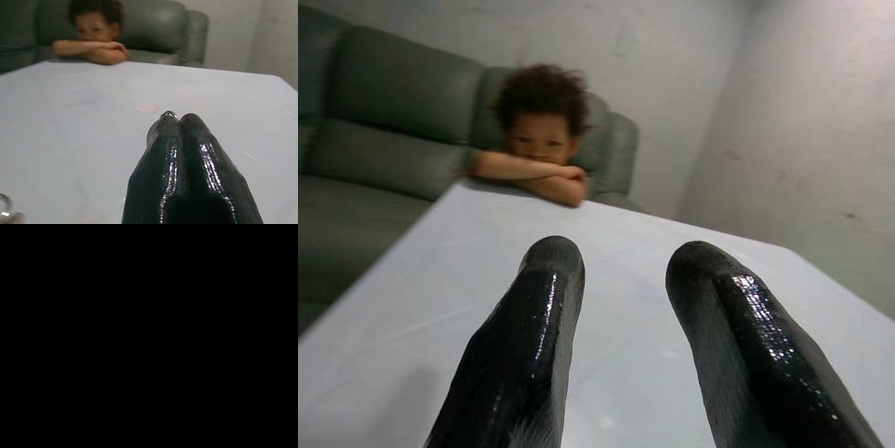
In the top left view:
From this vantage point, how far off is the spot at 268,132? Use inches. Somewhere near 14.5 in.
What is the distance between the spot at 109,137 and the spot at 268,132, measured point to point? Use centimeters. Roughly 25.8 cm.
